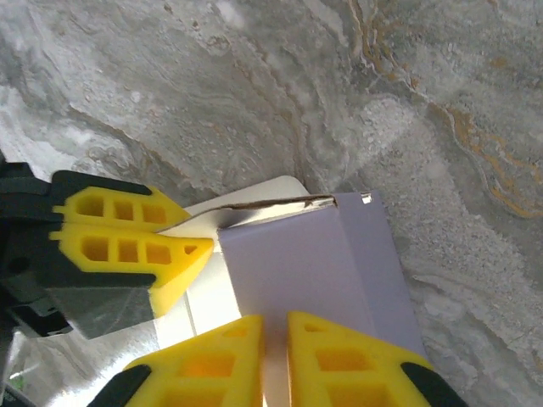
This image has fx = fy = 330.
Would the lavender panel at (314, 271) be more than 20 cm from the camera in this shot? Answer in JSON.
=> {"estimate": false}
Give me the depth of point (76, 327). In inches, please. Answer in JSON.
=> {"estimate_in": 5.3}
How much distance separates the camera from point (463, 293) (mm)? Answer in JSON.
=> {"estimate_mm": 217}
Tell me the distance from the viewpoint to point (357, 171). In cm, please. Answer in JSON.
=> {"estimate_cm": 23.8}
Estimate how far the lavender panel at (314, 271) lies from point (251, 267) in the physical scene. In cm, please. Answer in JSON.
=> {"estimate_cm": 2.0}
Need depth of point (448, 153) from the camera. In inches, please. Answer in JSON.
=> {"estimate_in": 8.5}
